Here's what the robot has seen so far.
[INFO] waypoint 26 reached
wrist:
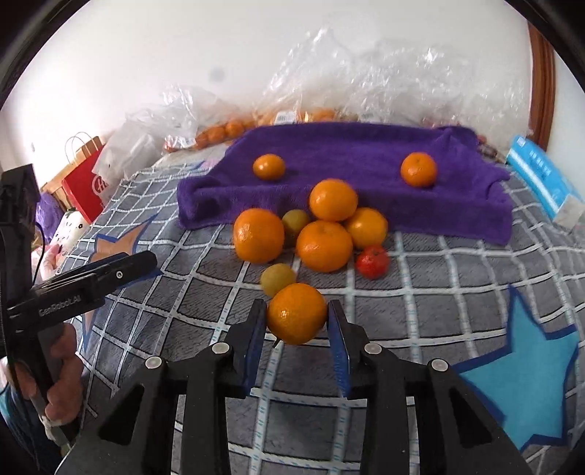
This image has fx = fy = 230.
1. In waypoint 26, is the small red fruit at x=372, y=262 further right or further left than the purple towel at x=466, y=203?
Left
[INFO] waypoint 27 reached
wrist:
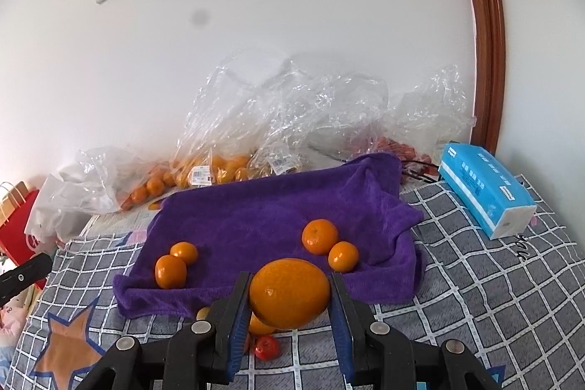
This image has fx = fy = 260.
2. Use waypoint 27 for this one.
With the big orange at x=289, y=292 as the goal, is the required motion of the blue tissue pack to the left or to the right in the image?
Left
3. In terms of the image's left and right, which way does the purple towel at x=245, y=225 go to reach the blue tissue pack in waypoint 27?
Right
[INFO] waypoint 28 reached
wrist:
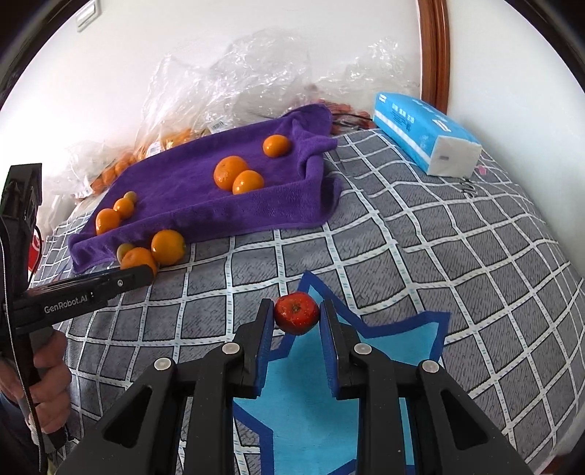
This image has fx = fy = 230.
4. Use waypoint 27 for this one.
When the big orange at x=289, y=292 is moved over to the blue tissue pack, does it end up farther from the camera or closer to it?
Farther
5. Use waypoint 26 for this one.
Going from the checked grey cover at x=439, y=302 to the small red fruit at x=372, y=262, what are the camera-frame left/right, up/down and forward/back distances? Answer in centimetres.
Left by 4.8 cm / up by 2.8 cm / forward by 1.7 cm
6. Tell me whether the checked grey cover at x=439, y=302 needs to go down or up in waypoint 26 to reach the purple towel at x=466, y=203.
Up
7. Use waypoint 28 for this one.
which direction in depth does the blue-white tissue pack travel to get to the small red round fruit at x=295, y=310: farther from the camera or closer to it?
Closer
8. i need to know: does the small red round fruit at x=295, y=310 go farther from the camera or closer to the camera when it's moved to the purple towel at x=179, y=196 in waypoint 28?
Farther
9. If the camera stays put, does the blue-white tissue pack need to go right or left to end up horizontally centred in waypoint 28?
Left
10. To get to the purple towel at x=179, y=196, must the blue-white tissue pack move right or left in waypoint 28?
Left
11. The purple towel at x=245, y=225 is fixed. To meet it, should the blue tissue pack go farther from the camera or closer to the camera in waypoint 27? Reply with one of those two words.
Farther
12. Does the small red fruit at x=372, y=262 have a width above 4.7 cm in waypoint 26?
No
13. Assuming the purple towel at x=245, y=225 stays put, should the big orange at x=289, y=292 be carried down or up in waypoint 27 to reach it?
Up
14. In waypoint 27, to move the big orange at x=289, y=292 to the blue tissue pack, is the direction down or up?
Up
